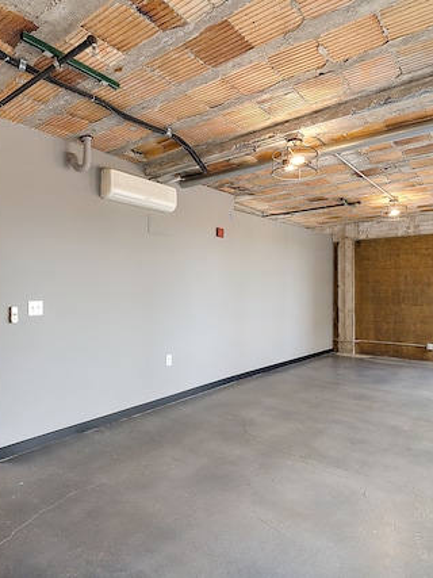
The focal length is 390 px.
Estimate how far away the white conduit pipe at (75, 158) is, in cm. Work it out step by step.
Opposite edges: (80, 136), (80, 172)
Actual span ≈ 33.2 cm
Span in the image = 172 − 136 = 36 px
Distance = focal length × actual span ÷ span in the image = 390 × 33.2 ÷ 36 = 359.7 cm
